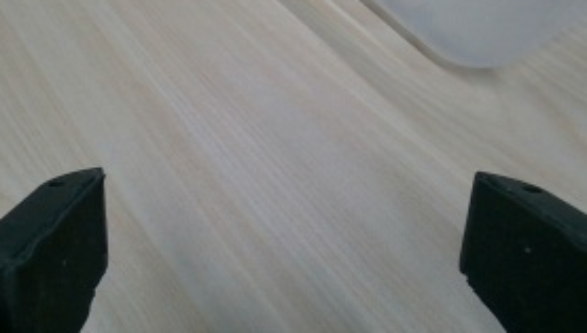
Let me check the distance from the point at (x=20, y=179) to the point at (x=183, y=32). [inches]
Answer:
3 in
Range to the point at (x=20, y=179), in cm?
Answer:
15 cm
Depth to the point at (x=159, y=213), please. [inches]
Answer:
6 in
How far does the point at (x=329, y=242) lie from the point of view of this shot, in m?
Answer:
0.15 m
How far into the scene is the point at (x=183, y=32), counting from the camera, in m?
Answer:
0.19 m
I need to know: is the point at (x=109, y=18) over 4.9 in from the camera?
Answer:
yes
